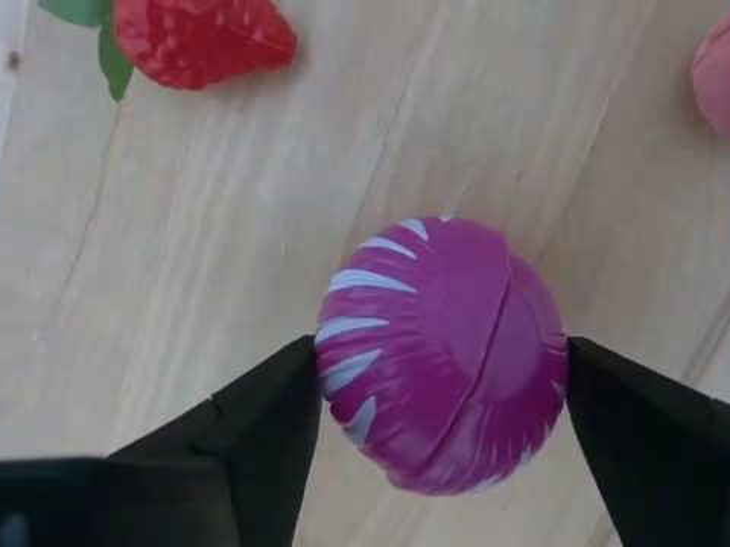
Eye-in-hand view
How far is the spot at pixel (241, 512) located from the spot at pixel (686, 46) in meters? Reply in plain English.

0.13 meters or so.

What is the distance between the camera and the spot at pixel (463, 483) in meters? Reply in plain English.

0.09 meters, roughly.

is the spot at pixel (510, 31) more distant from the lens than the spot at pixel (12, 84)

no

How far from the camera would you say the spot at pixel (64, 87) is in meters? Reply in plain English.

Around 0.13 meters.

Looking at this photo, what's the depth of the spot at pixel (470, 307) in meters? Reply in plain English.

It's roughly 0.09 meters from the lens.

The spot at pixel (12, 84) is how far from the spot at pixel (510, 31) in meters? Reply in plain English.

0.12 meters or so.

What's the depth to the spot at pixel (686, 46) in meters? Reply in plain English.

Estimated at 0.11 meters.

